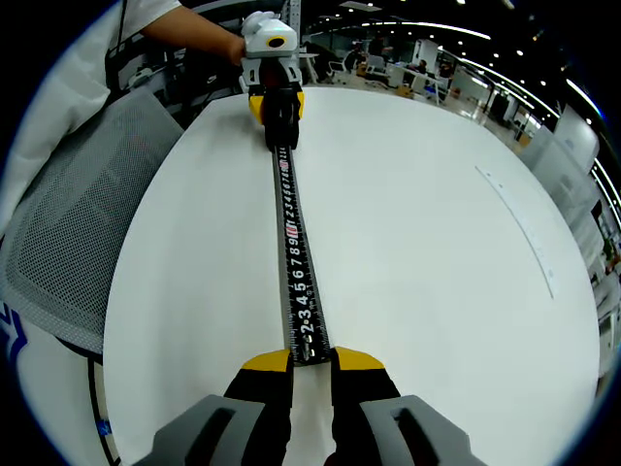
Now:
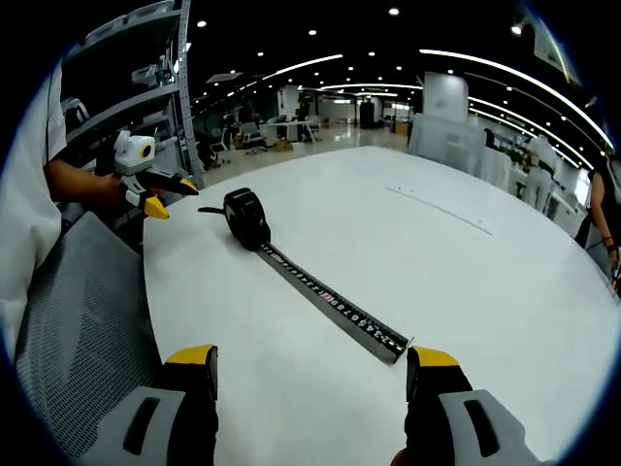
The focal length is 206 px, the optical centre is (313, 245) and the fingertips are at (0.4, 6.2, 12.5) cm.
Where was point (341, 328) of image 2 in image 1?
[279, 280]
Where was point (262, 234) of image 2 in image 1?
[288, 136]
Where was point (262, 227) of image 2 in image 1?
[291, 128]
